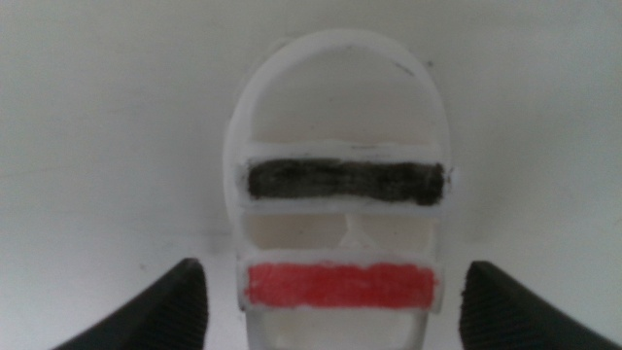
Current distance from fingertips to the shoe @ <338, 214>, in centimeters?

2.5 cm

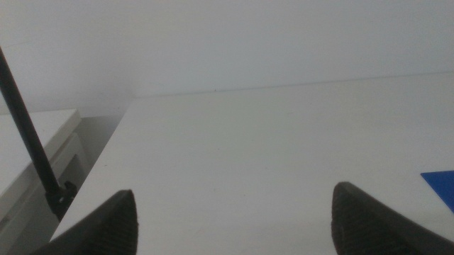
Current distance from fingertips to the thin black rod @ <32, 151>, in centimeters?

40.0 cm

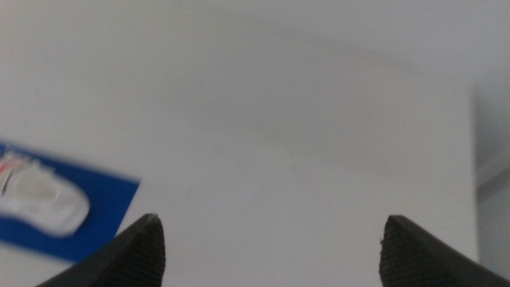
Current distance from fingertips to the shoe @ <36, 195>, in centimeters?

34.1 cm

